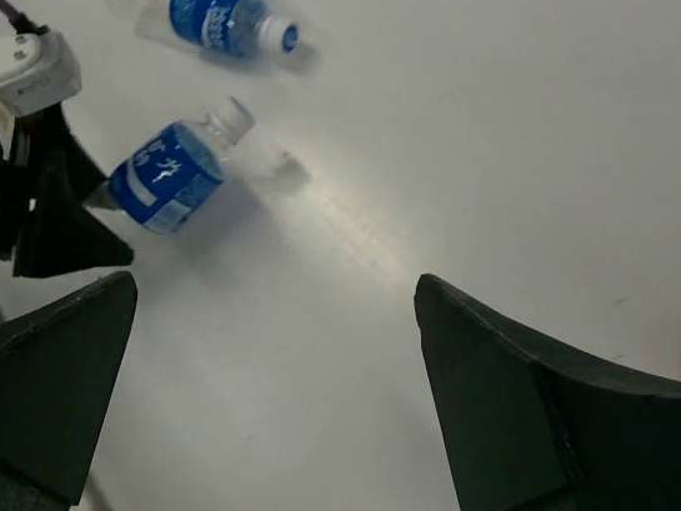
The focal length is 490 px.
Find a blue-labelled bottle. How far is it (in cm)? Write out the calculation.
Pixel: (163, 184)
Edges: (130, 215), (240, 105)
Size in pixels = √((240 - 130)² + (215 - 105)²) = 156 px
True size ≈ 12.4 cm
Distance = focal length × true size / size in pixels = 490 × 12.4 / 156 = 38.9 cm
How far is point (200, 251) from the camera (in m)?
0.440
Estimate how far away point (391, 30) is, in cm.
42.8
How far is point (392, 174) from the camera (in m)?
0.397
